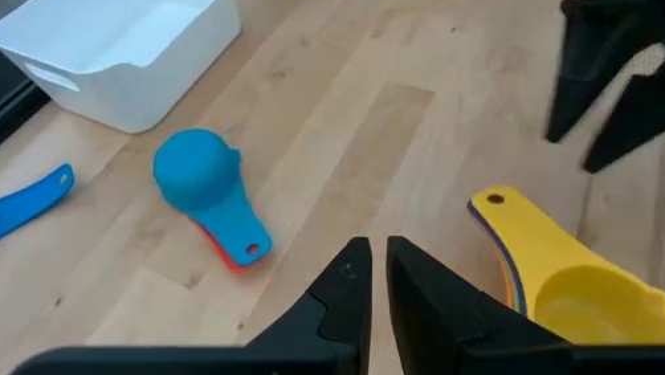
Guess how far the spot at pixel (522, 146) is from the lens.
Looking through the camera, the spot at pixel (522, 146) is about 35.1 centimetres away.
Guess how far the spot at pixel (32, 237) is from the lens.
Looking through the camera, the spot at pixel (32, 237) is about 34.0 centimetres away.
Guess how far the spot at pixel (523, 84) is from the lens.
Looking through the camera, the spot at pixel (523, 84) is about 39.0 centimetres away.
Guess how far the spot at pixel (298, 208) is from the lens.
Looking through the camera, the spot at pixel (298, 208) is about 33.6 centimetres away.
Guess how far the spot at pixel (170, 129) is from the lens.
Looking through the camera, the spot at pixel (170, 129) is about 39.4 centimetres away.
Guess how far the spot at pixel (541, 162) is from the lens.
Looking through the camera, the spot at pixel (541, 162) is about 34.1 centimetres away.
